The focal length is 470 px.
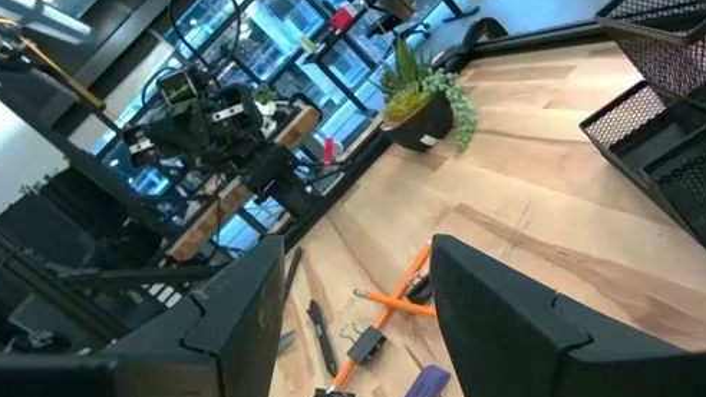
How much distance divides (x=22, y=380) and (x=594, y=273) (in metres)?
0.33

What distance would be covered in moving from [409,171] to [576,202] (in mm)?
293

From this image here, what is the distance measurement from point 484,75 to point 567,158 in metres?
0.31

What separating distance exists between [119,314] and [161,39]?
3736mm

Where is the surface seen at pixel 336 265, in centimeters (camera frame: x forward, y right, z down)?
(58.9, -2.2, 8.4)

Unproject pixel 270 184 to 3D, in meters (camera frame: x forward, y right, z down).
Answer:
(0.745, -0.133, -0.023)

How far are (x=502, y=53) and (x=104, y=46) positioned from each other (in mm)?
3985

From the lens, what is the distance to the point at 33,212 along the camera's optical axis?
8.237ft

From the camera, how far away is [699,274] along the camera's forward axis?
0.839 feet

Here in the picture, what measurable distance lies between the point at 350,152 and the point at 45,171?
3.60m

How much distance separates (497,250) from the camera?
0.39m

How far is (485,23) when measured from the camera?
0.75 m

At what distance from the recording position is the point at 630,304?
272 mm

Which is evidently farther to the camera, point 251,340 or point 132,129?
point 132,129

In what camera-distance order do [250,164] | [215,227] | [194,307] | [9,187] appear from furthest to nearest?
[9,187]
[215,227]
[250,164]
[194,307]

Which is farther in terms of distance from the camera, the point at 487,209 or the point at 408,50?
the point at 408,50

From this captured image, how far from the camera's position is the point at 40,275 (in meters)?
0.68

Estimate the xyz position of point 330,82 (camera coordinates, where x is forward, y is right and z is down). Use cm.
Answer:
(418.9, -20.6, -105.2)

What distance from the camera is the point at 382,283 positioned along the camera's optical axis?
48.3cm

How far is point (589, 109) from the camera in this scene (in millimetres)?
431

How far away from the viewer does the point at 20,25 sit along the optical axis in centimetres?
310.9

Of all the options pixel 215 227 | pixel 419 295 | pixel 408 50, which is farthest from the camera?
pixel 215 227

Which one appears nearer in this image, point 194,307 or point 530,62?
point 194,307
